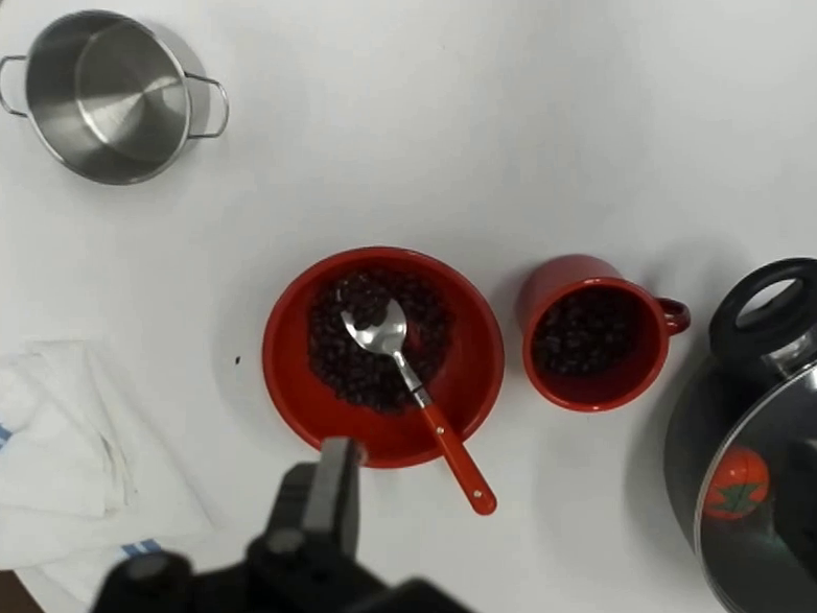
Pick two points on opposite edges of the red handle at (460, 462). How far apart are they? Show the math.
Real span ~ 8.5 cm
Endpoints: (428, 405), (490, 514)
Apparent span = sqrt((490 - 428)**2 + (514 - 405)**2) = 125 px
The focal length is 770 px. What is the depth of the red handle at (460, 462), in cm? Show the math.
Distance = focal length * real span / apparent span = 770 * 8.5 / 125 = 52.4 cm
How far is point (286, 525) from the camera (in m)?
0.124
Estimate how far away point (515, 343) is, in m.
0.562
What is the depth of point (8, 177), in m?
0.521
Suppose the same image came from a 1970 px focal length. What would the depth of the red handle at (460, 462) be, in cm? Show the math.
Distance = focal length * real span / apparent span = 1970 * 8.5 / 125 = 134.0 cm
